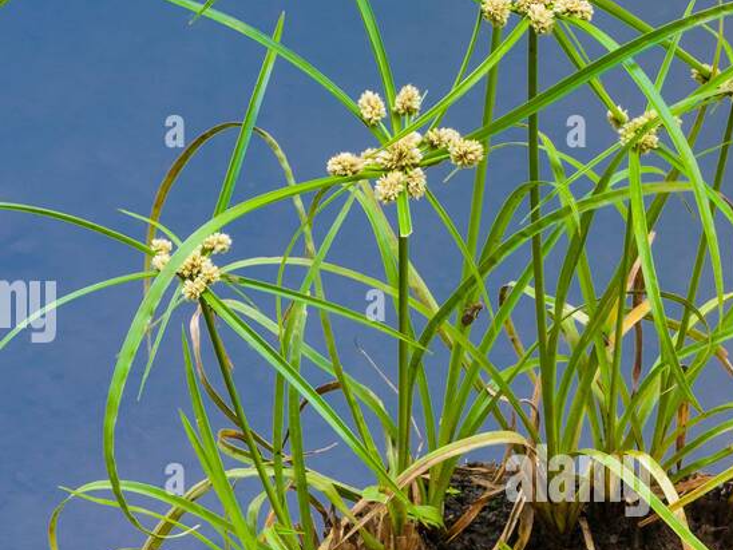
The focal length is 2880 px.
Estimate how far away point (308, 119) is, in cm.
173.1
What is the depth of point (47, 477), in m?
1.535
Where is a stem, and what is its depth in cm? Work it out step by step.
Position in the image: (538, 256)
Edges: (530, 32), (549, 452)
Apparent size = sqrt((549 - 530)^2 + (452 - 32)^2) = 420 px
Real size ≈ 19.2 cm
Depth = focal length * real size / apparent size = 2880 * 19.2 / 420 = 131.7 cm
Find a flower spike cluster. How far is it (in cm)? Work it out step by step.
Position in the image: (401, 151)
Edges: (325, 165), (476, 141)
Apparent size = sqrt((476 - 325)^2 + (165 - 141)^2) = 153 px
Real size ≈ 6.1 cm
Depth = focal length * real size / apparent size = 2880 * 6.1 / 153 = 114.8 cm
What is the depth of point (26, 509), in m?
1.520
